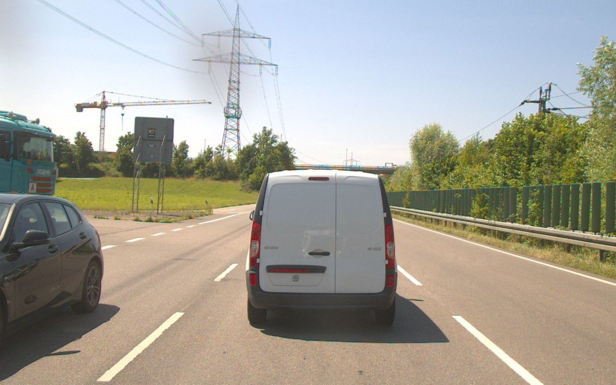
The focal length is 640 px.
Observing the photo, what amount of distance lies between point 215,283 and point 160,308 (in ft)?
7.95

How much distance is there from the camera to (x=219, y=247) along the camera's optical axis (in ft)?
59.5

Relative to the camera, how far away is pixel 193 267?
13169 millimetres

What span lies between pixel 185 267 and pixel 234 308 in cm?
504

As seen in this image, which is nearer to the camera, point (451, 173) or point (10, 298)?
point (10, 298)

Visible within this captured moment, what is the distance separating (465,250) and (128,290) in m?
11.4

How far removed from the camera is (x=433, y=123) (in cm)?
5328

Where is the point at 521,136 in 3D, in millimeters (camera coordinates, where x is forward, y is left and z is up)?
(28462, -9625, 2404)

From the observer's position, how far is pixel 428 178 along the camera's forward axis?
168ft

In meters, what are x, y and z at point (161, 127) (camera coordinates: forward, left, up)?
(38.38, 8.67, 3.65)

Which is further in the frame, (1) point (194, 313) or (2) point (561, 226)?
(2) point (561, 226)

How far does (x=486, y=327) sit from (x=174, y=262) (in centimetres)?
831

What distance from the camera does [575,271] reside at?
1343 cm

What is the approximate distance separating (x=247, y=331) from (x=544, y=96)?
43118mm

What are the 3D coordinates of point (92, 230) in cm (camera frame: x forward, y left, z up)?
(771, 256, -44)

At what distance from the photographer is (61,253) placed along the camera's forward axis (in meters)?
6.95

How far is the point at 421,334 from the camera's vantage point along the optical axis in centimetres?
710

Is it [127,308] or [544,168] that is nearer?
[127,308]

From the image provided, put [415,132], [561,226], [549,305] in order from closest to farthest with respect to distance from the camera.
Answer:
[549,305], [561,226], [415,132]

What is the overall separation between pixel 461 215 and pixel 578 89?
419 inches

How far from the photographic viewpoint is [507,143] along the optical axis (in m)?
29.9

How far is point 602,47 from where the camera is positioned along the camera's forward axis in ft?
66.5

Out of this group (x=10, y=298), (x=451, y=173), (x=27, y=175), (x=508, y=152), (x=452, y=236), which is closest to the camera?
(x=10, y=298)
